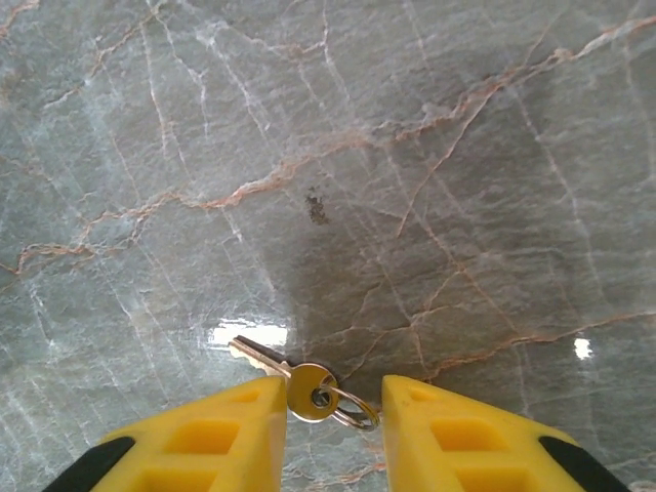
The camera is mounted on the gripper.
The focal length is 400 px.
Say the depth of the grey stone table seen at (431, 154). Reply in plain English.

The depth of the grey stone table seen at (431, 154) is 7.5cm.

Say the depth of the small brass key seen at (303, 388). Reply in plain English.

The depth of the small brass key seen at (303, 388) is 9.6cm.

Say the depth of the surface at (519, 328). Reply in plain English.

The depth of the surface at (519, 328) is 7.9cm.

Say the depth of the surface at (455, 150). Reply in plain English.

The depth of the surface at (455, 150) is 7.3cm.

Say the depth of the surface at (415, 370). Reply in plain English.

The depth of the surface at (415, 370) is 8.9cm.

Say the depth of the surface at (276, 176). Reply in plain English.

The depth of the surface at (276, 176) is 8.5cm.

